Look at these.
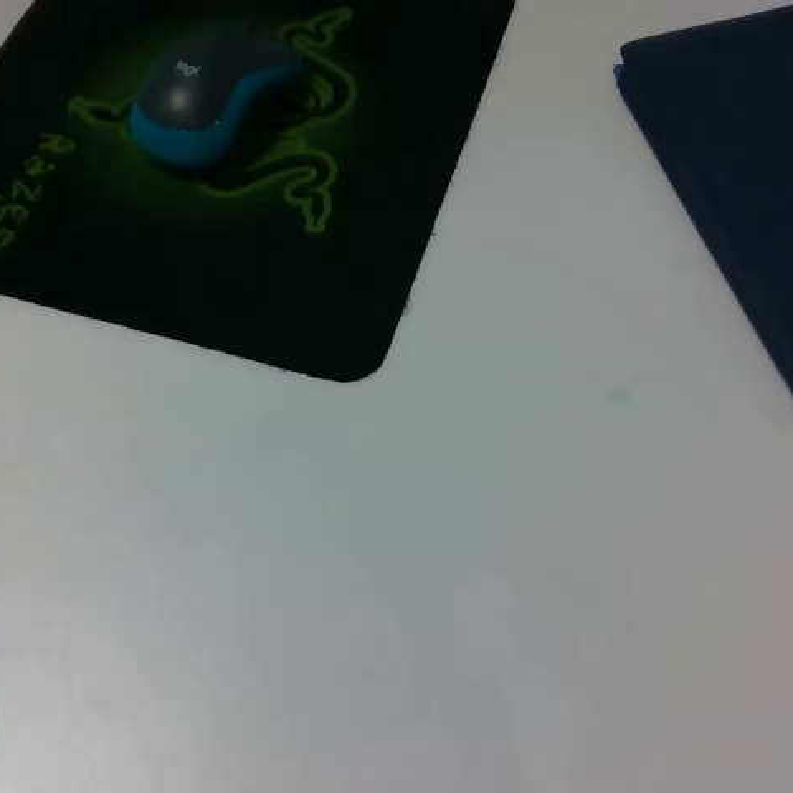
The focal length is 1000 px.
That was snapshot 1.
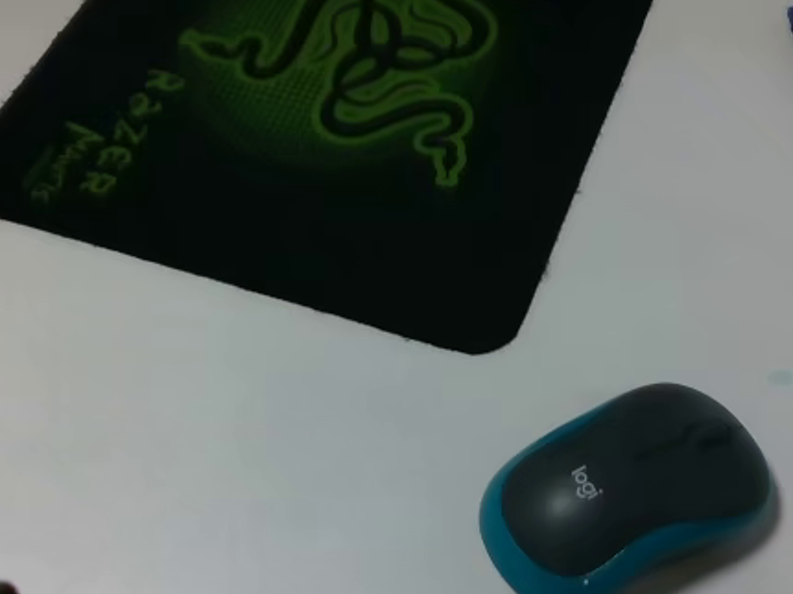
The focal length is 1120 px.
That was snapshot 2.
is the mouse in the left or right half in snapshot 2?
right
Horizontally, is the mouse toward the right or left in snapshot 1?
left
